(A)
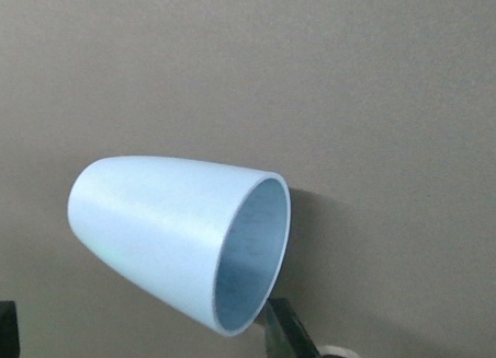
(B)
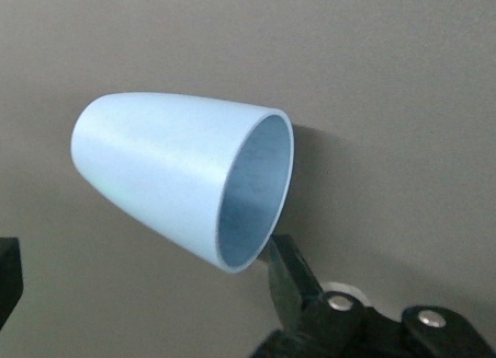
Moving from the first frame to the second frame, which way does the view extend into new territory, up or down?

down

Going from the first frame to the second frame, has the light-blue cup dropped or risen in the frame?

risen

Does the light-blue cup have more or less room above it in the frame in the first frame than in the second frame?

more

